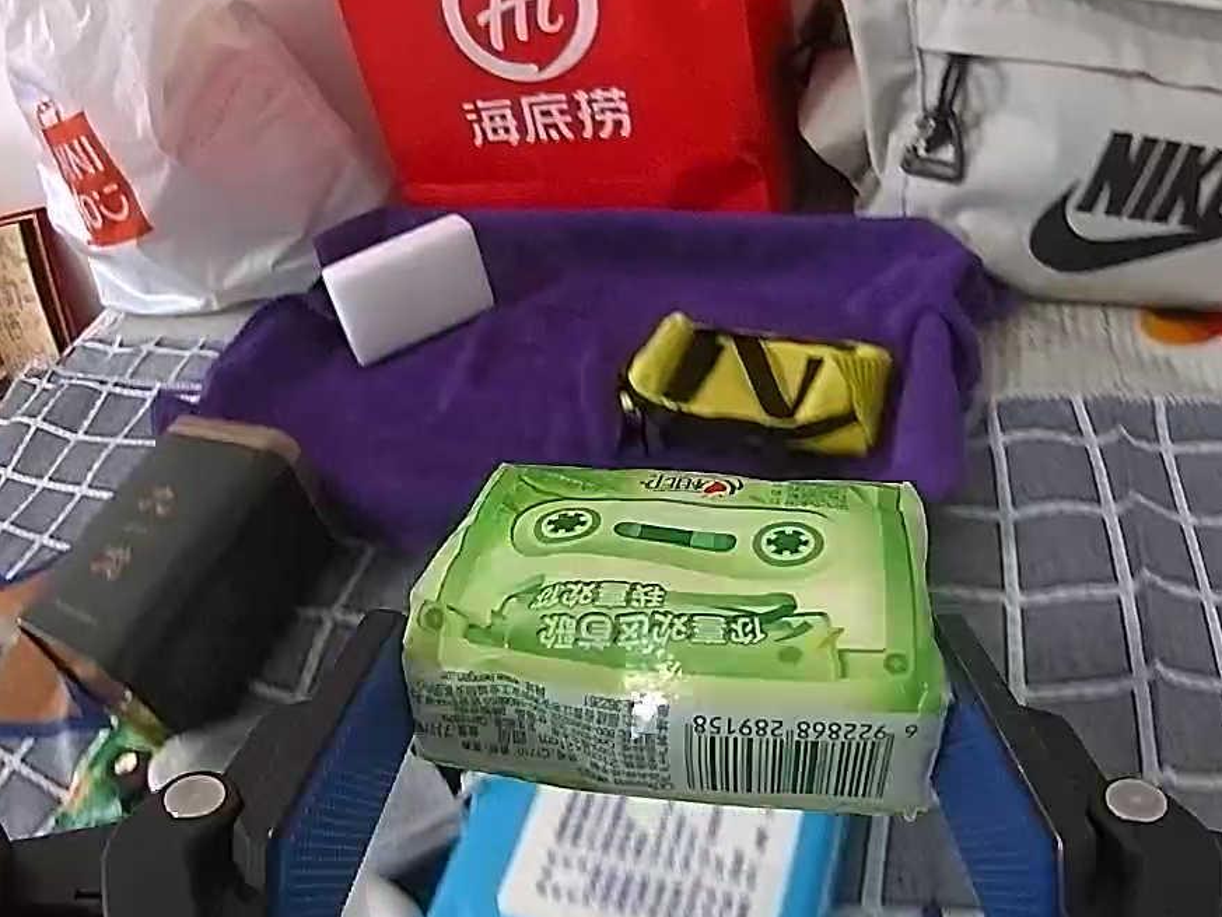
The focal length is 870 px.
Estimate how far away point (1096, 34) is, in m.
0.334
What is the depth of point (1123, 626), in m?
0.259
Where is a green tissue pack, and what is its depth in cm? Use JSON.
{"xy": [636, 634], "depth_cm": 10.3}
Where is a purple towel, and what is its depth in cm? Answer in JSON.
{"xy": [403, 438], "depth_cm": 38.6}
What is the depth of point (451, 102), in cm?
44.5
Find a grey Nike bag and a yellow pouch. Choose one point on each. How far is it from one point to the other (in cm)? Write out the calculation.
Grey Nike bag: pixel (1126, 129), depth ≈ 34.1 cm
Yellow pouch: pixel (699, 381), depth ≈ 35.4 cm
Difference in the image plane ≈ 22.9 cm
Depth difference = 35.4 - 34.1 = 1.3 cm
Distance = √(difference in the image plane² + depth difference²) = √(22.9² + 1.3²) = 22.9 cm
